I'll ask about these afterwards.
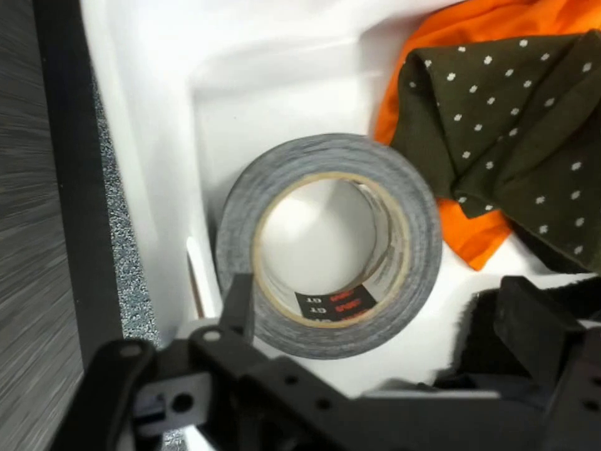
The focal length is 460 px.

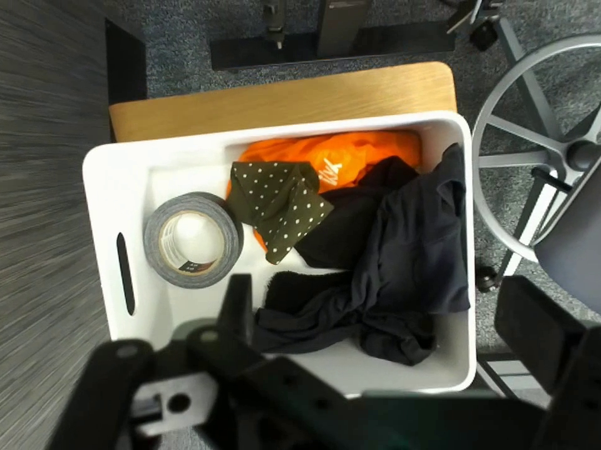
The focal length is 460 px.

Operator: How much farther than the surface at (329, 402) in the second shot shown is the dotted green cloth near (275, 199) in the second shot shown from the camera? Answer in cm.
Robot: 46.5 centimetres.
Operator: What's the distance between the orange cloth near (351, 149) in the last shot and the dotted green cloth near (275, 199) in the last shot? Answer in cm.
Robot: 10.8 centimetres.
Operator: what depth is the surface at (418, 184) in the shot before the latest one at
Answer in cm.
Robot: 22.8 centimetres.
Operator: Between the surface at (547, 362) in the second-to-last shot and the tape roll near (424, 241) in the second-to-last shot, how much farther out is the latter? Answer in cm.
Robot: 10.7 centimetres.
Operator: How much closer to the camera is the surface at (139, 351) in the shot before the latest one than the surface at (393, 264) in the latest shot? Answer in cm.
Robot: 42.5 centimetres.
